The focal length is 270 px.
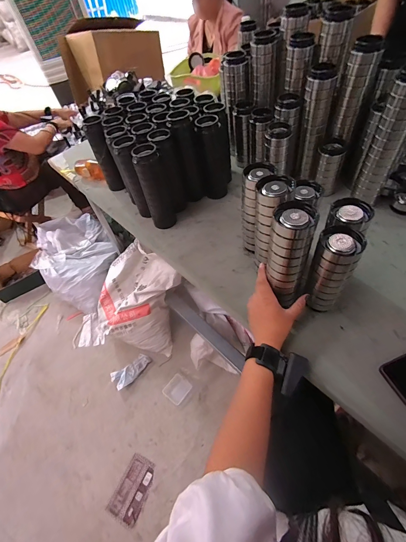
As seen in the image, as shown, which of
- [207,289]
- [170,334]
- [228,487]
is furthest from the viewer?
[170,334]

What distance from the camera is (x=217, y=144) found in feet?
2.189

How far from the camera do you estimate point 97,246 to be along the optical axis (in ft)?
4.996

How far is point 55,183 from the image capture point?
1610 millimetres

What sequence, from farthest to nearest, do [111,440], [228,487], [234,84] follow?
[111,440]
[234,84]
[228,487]

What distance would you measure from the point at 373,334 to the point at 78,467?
3.708 ft

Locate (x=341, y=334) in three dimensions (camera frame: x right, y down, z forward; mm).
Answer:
(253, 116, 487)

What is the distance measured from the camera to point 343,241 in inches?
16.05

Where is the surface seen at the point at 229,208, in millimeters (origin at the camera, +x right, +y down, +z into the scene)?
(74, -173, 740)

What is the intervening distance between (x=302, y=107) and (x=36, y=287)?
163.2cm

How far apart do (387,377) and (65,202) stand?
2248 mm

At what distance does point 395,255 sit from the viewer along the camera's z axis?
575 mm

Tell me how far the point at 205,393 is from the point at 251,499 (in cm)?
92.6

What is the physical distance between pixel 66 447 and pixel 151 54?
2.556 meters

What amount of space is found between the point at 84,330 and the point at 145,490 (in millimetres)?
737

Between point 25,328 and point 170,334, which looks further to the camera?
point 25,328

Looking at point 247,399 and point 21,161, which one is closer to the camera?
point 247,399

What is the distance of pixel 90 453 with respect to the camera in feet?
3.381

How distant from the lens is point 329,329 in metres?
0.495

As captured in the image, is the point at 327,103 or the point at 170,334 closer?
the point at 327,103

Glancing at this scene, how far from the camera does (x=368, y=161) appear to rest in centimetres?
59.7

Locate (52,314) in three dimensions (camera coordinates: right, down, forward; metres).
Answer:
(-0.818, 0.235, 1.448)

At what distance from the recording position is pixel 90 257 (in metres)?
1.453
